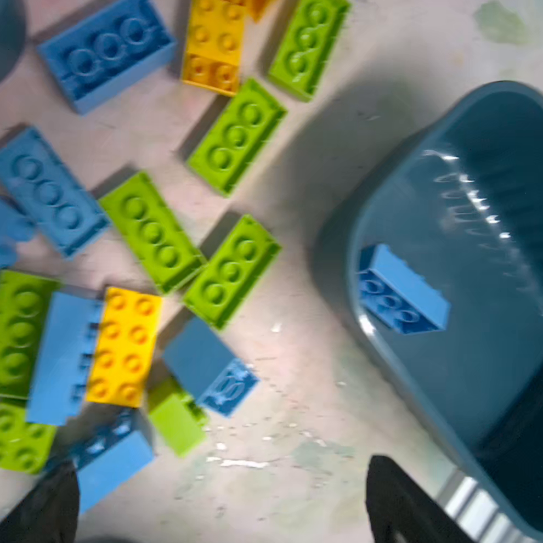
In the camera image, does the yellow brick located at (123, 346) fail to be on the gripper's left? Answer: No.
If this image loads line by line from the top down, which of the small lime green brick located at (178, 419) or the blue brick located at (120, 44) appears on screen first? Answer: The blue brick.
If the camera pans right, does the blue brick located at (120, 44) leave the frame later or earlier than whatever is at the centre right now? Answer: Earlier.
